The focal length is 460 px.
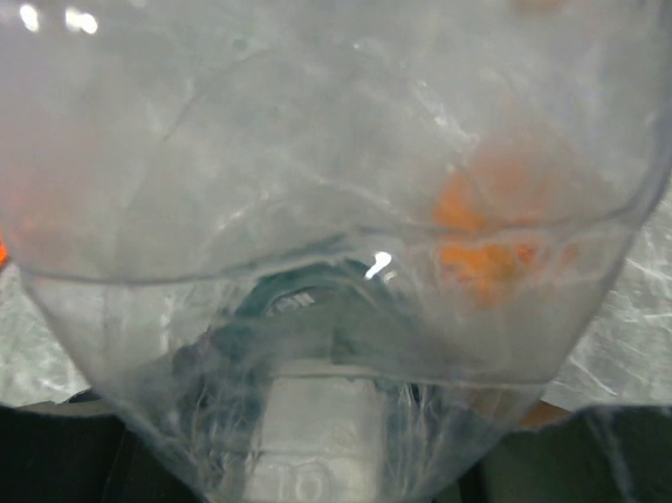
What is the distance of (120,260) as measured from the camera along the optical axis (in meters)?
0.331

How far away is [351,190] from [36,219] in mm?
246

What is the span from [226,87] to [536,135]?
0.237m

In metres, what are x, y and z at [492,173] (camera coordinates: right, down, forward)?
(0.103, -0.051, 0.300)

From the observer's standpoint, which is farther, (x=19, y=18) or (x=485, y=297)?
(x=19, y=18)

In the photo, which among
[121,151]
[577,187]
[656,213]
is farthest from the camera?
[121,151]

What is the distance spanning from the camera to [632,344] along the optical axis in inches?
9.60

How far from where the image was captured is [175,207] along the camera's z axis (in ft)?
1.106

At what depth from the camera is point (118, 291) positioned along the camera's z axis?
1.063ft

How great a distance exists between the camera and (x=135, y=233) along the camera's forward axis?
337 millimetres

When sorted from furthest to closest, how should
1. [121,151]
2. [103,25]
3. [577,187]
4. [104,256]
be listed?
[103,25], [121,151], [104,256], [577,187]

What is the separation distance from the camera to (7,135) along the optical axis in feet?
1.229

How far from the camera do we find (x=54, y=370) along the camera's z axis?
314mm

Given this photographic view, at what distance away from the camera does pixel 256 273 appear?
30.4cm

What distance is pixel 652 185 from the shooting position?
0.916 ft

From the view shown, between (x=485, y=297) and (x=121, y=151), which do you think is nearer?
(x=485, y=297)

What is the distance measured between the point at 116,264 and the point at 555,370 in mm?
298

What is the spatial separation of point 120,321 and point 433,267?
21.7 centimetres

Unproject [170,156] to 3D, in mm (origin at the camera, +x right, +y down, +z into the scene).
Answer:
(-127, -73, 356)

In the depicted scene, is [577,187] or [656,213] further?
[577,187]

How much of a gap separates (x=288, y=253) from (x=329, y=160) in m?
0.074

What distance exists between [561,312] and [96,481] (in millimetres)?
276

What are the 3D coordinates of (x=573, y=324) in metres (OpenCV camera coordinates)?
(0.138, 0.043, 0.261)
